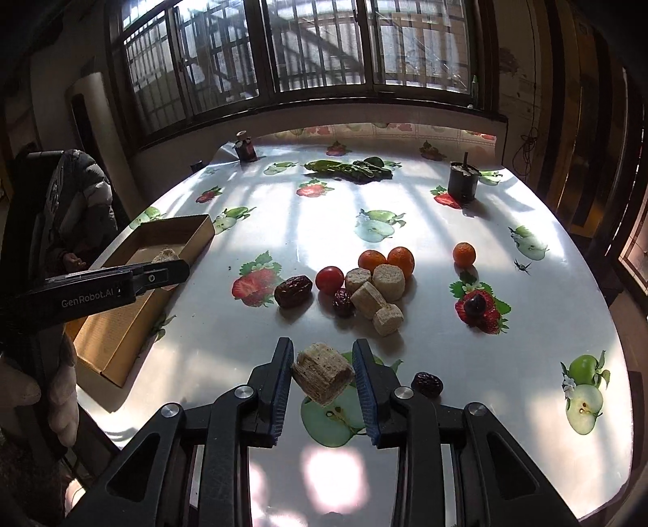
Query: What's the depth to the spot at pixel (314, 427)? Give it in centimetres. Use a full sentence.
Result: The distance between the lens and the spot at pixel (314, 427) is 17.6 cm.
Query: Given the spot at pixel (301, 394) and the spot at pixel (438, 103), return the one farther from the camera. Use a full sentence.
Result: Ranking the spot at pixel (301, 394) and the spot at pixel (438, 103) by depth, the farther comes out as the spot at pixel (438, 103).
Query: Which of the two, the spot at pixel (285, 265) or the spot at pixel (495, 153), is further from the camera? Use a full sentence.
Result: Of the spot at pixel (285, 265) and the spot at pixel (495, 153), the one with the larger depth is the spot at pixel (495, 153).
